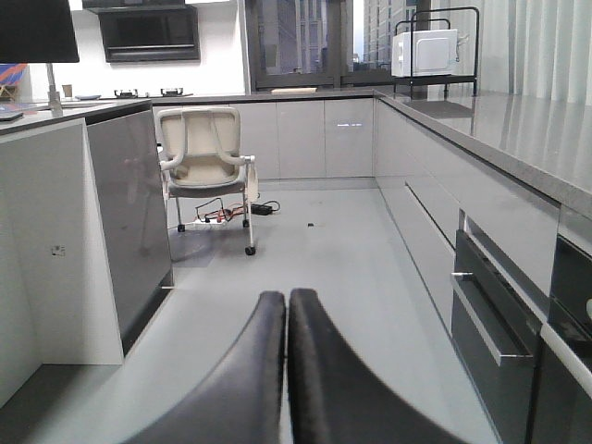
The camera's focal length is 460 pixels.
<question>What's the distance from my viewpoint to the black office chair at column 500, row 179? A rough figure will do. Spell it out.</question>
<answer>not in this picture</answer>
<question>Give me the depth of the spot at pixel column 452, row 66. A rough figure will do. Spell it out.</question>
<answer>two hundred fifty-four centimetres</answer>
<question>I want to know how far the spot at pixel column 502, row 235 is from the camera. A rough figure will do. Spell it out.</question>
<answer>one hundred six centimetres</answer>
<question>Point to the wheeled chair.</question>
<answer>column 204, row 154</answer>
